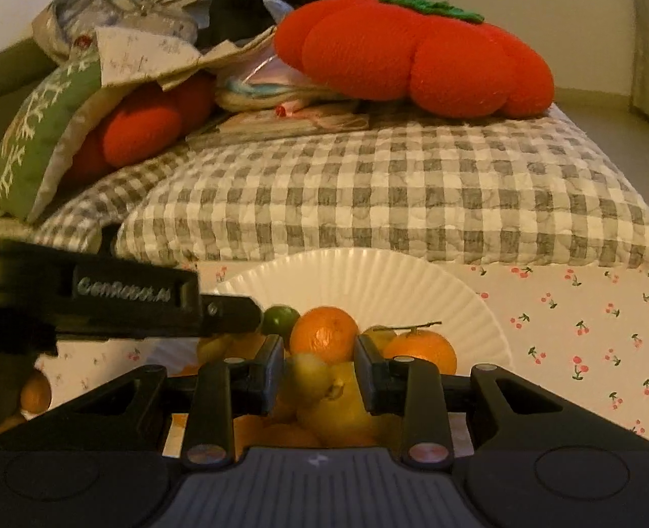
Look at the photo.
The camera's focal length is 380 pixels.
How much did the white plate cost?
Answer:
Can't tell from the photo.
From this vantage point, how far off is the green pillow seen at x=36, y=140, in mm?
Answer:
368mm from the camera.
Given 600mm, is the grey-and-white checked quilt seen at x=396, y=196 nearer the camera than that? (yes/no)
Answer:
Yes.
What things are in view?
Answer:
A black gripper, citrus fruits, a white plate, a cherry-print cloth, a checked quilt, a green pillow and a red-orange plush cushion.
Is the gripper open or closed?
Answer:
The gripper is open, with a gap between its two jaws.
